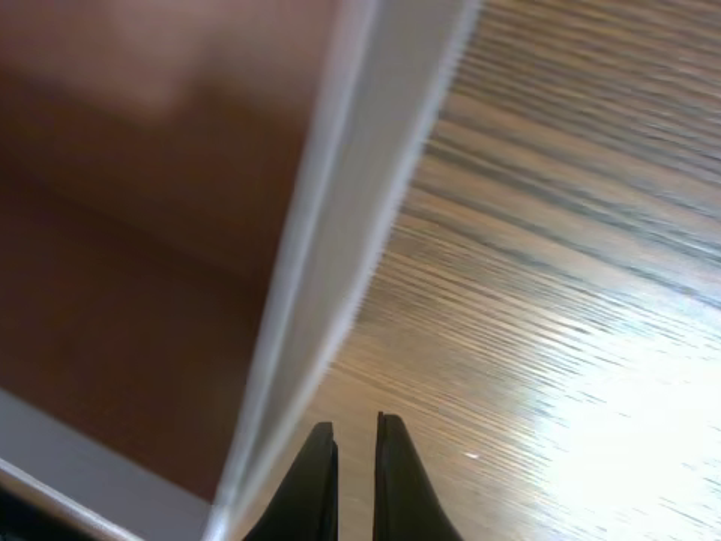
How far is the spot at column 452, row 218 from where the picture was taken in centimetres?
14.3 cm
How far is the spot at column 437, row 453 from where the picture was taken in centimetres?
18.9 cm
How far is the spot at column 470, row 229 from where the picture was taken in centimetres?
14.3 cm
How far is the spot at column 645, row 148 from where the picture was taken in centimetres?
12.0 cm
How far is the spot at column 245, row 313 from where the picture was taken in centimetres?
17.2 cm
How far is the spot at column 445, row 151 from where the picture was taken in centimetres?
13.4 cm
